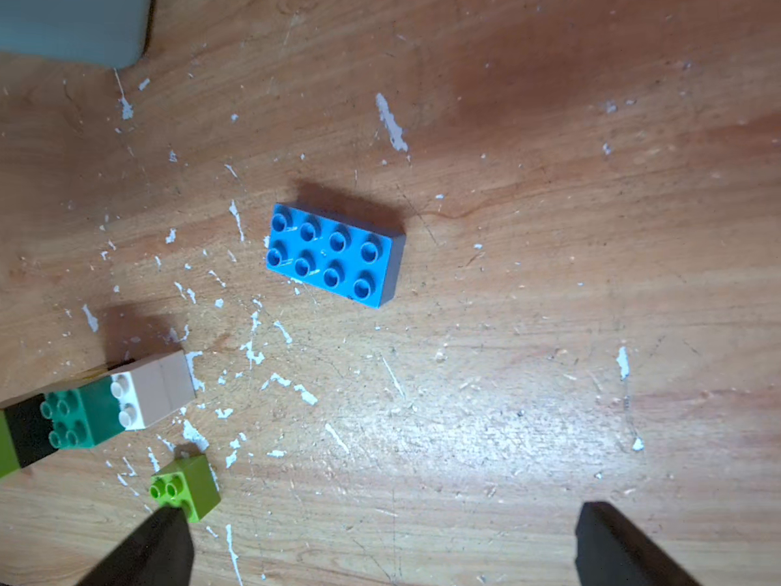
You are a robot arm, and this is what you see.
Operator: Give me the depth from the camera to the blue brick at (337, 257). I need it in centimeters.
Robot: 20.5 cm
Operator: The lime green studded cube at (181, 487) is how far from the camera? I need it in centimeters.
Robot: 27.3 cm
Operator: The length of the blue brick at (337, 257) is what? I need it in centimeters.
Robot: 6.5 cm
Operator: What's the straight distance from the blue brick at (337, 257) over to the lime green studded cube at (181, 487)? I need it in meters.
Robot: 0.181 m
